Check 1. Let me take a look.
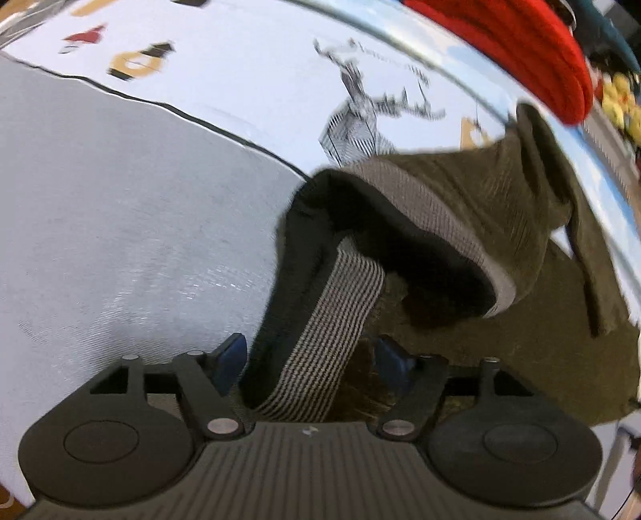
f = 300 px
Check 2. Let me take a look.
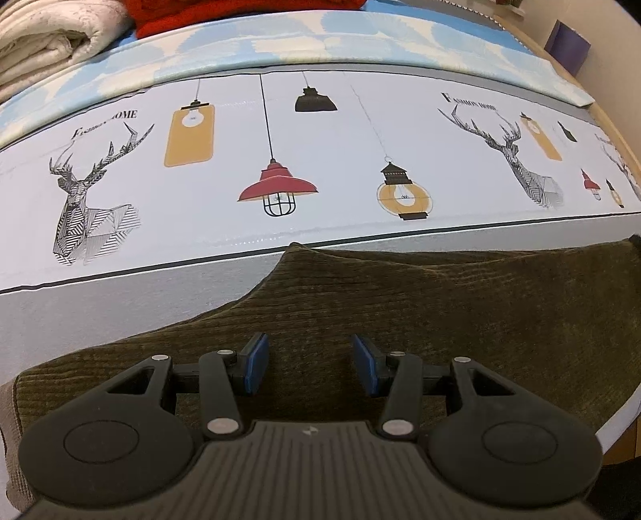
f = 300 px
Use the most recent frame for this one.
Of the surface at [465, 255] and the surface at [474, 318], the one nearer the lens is the surface at [474, 318].
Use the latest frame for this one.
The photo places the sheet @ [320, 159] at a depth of 32 cm.
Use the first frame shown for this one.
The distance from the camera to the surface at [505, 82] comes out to 43 cm.
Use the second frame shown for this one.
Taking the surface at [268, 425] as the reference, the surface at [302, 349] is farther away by 13 cm.
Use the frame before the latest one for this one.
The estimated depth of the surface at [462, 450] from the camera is 5 cm.
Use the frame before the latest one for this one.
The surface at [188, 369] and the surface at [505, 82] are 69 cm apart.
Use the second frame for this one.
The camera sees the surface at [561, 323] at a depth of 24 cm.
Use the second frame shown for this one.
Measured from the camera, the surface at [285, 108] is 36 cm away.
